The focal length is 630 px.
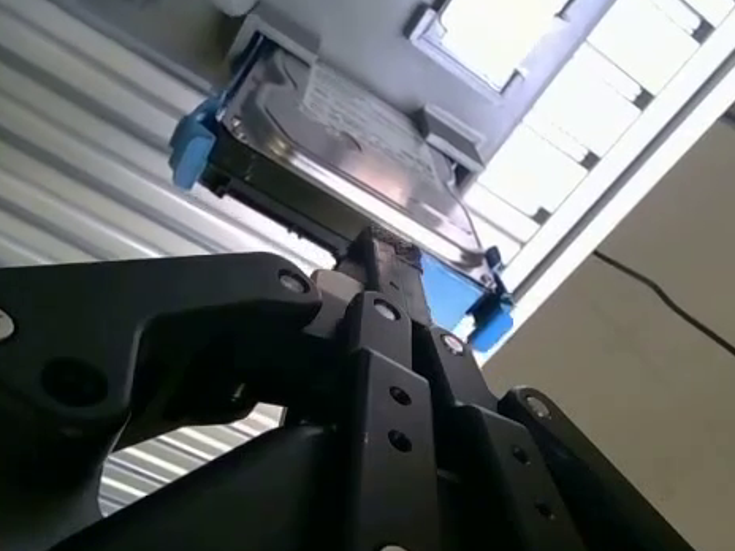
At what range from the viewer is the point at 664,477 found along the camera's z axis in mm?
1605

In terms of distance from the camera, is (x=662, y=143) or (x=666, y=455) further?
(x=666, y=455)

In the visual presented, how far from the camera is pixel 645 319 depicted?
1.344 meters

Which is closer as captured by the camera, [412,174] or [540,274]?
[412,174]

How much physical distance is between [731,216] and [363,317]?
1310 millimetres

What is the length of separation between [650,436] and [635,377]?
8.05 inches

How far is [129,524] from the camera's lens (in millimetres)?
59

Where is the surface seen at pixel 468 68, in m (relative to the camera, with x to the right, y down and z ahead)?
(0.048, -0.098, 0.299)

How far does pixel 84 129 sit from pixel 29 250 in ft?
0.286

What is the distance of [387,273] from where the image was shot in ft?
0.460

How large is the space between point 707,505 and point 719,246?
825mm

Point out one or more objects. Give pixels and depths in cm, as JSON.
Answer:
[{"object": "small white-topped chip", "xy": [504, 8], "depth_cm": 28.3}, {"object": "disk", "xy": [347, 151], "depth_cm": 20.9}]

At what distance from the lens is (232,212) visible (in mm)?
354

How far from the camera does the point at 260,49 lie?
260mm

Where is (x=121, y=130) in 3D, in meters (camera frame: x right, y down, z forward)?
(-0.129, -0.076, 0.327)

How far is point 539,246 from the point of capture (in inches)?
14.60

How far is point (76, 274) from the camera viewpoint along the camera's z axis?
0.279 ft

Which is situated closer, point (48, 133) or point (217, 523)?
point (217, 523)
